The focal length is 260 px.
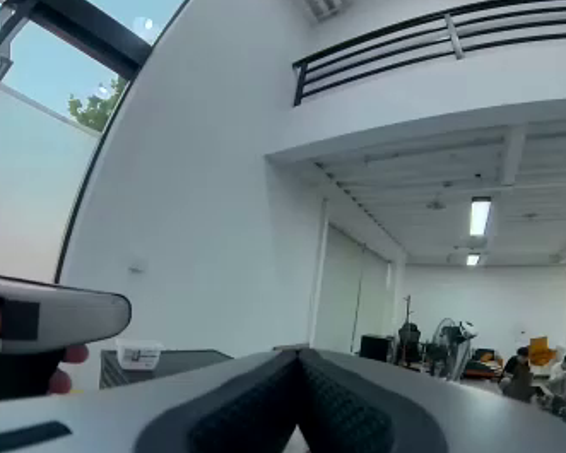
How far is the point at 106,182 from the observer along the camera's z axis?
4.132 feet

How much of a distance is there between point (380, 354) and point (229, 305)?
8.036ft

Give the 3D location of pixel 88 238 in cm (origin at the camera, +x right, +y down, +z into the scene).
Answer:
(-101.5, 6.2, 117.7)

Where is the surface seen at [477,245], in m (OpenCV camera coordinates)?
(3.566, 0.351, 3.991)

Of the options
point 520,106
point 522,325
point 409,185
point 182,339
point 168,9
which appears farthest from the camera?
point 522,325

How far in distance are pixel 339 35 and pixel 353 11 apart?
49.0 cm

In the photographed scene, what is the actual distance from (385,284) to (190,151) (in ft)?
17.049

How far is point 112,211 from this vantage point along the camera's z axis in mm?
1285

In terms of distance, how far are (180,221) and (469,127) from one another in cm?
197.1

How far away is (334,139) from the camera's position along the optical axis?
1878 mm

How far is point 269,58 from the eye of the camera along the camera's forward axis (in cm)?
236.3

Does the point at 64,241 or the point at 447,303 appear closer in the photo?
the point at 64,241

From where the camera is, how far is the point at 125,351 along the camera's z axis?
2.521 ft

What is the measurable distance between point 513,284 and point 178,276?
6106 millimetres

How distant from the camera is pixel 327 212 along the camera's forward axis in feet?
10.197

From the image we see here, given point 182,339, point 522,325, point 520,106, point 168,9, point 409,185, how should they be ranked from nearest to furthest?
point 520,106 → point 182,339 → point 168,9 → point 409,185 → point 522,325

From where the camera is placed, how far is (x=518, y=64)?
41.76 inches

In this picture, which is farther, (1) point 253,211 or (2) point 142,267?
(1) point 253,211

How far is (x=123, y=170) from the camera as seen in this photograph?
4.378ft

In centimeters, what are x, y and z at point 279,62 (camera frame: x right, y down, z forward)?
(-5.6, -176.2, 249.7)

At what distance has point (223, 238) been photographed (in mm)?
1897

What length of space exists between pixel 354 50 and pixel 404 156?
1194 millimetres

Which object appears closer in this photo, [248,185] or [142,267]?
[142,267]
